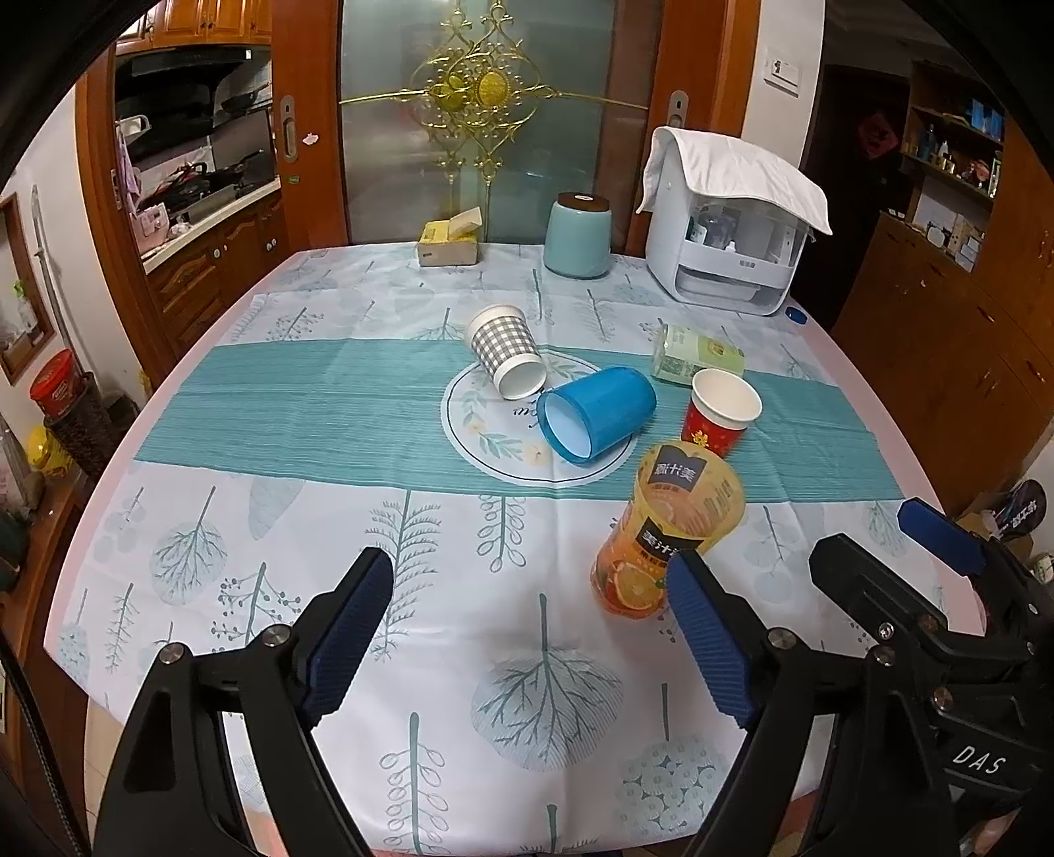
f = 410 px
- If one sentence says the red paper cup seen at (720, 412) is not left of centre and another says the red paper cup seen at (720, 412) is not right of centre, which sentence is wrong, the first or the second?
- The second.
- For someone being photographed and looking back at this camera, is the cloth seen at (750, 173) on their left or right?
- Left.
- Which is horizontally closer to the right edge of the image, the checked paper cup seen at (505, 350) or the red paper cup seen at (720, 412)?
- The red paper cup.
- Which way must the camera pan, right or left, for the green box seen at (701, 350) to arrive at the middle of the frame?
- Right.
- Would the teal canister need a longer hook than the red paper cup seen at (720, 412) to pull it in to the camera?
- Yes.
